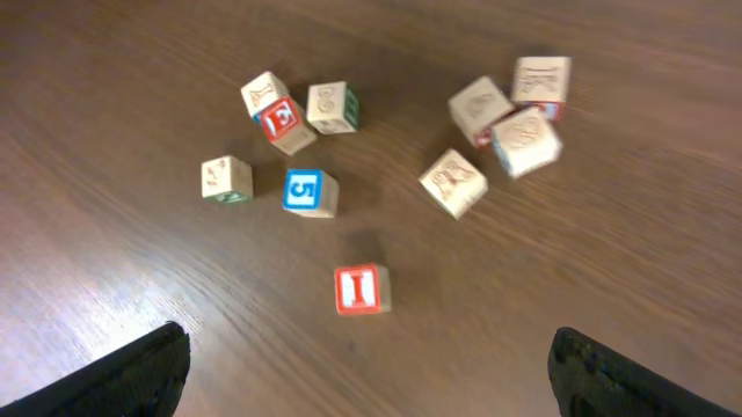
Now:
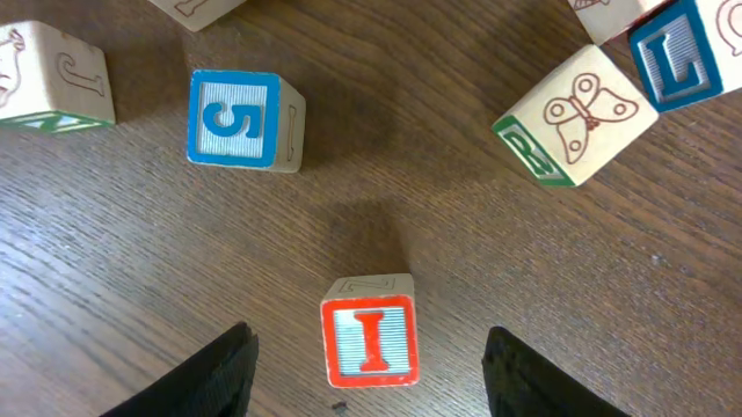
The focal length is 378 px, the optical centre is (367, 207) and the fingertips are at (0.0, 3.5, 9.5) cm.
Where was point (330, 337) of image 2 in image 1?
[339, 288]
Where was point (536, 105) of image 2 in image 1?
[429, 176]
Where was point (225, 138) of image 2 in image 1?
[298, 197]
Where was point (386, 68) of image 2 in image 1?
[377, 165]
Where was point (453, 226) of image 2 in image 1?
[409, 241]
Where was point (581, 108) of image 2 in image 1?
[449, 176]
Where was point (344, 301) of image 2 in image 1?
[346, 269]
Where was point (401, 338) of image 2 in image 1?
[371, 288]
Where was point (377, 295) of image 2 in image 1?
[360, 266]
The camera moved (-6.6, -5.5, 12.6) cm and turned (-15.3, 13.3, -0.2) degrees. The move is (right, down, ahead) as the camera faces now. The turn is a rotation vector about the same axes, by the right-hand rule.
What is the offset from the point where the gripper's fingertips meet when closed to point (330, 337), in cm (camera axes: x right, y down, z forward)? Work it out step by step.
In image 1: (339, 288)
Lens distortion: small
Corrected for the turn = (339, 288) rotated by (15.3, -13.3, 0.2) degrees = (249, 186)
Shift in y = 186 - 337 = -151 px
Pixels from centre = 186 - 207 = -21 px
Depth = (focal length · move down - pixels from centre · move ahead) / shift = (378 · (-5.5) - (-21) · 12.6) / (-151) = (-2079 - (-264.6)) / (-151) = -1814.4 / (-151) = 12.0 cm
Right of the camera = (x - centre x) · depth / focal length = (330 - 367) · 12.0 / 378 = -1.2 cm
Down from the camera = (y - centre y) · depth / focal length = (337 - 207) · 12.0 / 378 = 4.1 cm
From the fingertips = (right, down, depth) - fingertips = (-1.2, 4.1, 12.0) - (0.0, 3.5, 9.5) = (-1.2, 0.6, 2.5) cm
Between the fingers? no
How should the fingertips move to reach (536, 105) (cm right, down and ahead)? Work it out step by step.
In image 1: (429, 176)
Lens distortion: small
Corrected for the turn = (429, 176) rotated by (15.3, -13.3, 0.2) degrees = (341, 70)
Shift in x = 341 - 536 = -195 px
Pixels from centre = 341 - 367 = -26 px
Depth = (focal length · move right - pixels from centre · move ahead) / shift = (378 · (-6.6) - (-26) · 12.6) / (-195) = (-2494.8 - (-327.6)) / (-195) = -2167.2 / (-195) = 11.1 cm
Right of the camera = (x - centre x) · depth / focal length = (536 - 367) · 11.1 / 378 = 5.0 cm
Down from the camera = (y - centre y) · depth / focal length = (105 - 207) · 11.1 / 378 = -3.0 cm
From the fingertips = (right, down, depth) - fingertips = (5.0, -3.0, 11.1) - (0.0, 3.5, 9.5) = (5.0, -6.5, 1.6) cm
Between the fingers? no
